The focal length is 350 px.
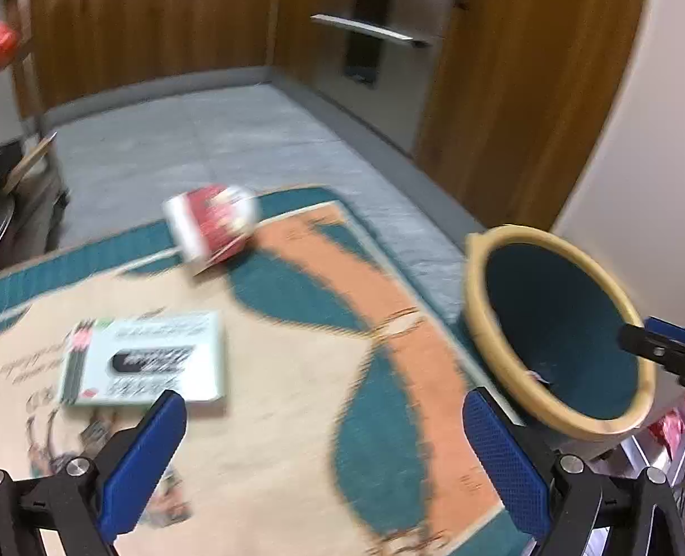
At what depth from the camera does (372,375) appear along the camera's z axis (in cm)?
24.4

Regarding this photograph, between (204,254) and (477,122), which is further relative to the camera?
(477,122)

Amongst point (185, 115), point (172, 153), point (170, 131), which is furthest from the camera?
point (185, 115)

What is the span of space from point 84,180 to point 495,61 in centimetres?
105.2

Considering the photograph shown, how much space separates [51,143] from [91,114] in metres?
0.908

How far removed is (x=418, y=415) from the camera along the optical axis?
8.88 inches

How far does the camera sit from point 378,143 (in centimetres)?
89.3

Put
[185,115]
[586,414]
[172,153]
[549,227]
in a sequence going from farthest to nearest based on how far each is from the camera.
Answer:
[185,115], [172,153], [549,227], [586,414]

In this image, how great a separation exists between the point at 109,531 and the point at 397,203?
0.854 meters

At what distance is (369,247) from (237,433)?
0.689 feet

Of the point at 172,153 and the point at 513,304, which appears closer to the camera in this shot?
the point at 513,304

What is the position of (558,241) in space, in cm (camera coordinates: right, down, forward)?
(26.5, -4.8, 36.3)

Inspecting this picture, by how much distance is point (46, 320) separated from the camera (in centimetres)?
21.8

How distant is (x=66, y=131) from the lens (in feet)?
3.220

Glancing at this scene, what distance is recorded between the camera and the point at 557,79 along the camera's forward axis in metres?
0.408

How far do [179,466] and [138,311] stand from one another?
13.4 cm

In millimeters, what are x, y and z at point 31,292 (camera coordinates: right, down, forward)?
(-296, 8, 229)

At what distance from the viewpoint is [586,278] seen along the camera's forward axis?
1.171 ft

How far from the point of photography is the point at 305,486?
18.1 cm

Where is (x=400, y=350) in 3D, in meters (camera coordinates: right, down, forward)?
(0.045, 0.056, 0.262)

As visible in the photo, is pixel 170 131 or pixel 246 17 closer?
pixel 170 131

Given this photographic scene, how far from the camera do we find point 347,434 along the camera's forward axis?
210 mm

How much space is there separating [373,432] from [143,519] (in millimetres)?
161
